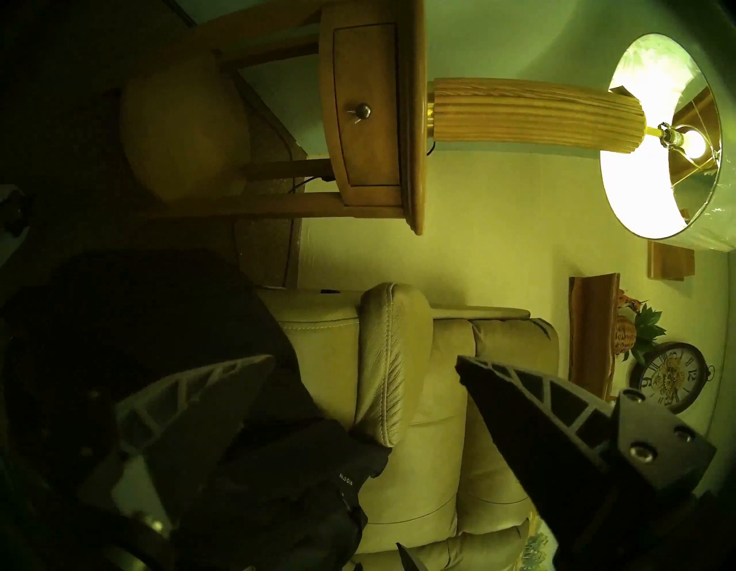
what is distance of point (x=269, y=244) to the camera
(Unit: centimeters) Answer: 117.0 centimeters
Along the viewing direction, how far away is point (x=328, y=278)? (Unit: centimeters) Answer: 139.6 centimeters
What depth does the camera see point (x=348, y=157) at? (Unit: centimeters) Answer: 37.6 centimeters
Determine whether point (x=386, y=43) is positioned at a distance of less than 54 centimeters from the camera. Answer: yes
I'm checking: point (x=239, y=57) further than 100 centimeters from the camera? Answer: no
